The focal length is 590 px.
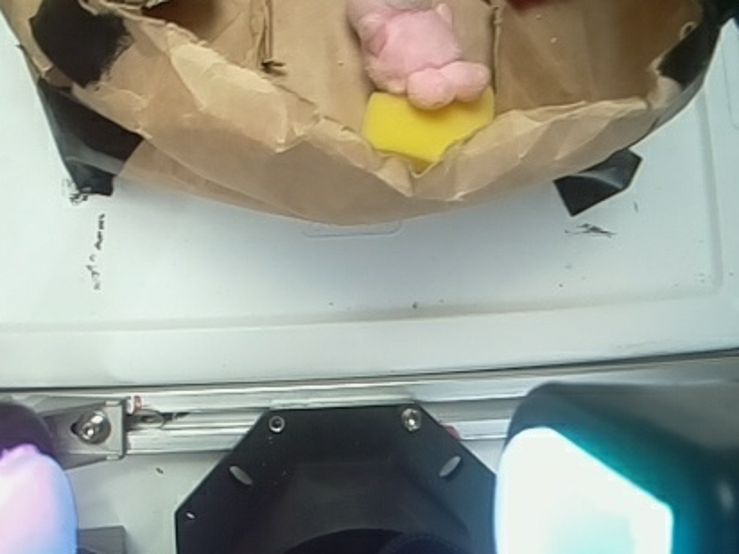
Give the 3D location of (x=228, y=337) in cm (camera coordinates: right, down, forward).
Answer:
(-6.5, 2.9, 27.5)

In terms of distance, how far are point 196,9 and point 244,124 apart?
5.79 inches

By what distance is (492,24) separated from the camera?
288 millimetres

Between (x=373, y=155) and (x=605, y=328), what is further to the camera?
(x=605, y=328)

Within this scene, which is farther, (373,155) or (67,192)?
(67,192)

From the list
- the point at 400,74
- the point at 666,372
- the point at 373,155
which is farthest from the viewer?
the point at 666,372

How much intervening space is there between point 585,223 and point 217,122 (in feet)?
0.65

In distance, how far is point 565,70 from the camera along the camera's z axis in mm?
295

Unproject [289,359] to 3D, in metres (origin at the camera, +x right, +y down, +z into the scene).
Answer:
(-0.037, 0.039, 0.278)

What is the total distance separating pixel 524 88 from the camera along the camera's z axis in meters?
0.28

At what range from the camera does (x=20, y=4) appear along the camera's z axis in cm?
15.8

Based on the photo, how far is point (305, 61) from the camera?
0.28 meters

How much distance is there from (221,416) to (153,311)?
5.9 cm

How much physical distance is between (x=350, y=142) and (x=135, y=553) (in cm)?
23.1

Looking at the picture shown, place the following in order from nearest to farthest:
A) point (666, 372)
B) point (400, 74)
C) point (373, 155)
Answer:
point (373, 155)
point (400, 74)
point (666, 372)

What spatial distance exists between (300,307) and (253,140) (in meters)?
0.13

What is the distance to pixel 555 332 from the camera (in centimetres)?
29.4

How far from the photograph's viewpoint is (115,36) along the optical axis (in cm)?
15.1

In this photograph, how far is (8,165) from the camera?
261 mm

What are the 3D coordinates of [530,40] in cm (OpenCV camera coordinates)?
(7.8, -11.4, 29.0)

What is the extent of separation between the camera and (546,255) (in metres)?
0.29
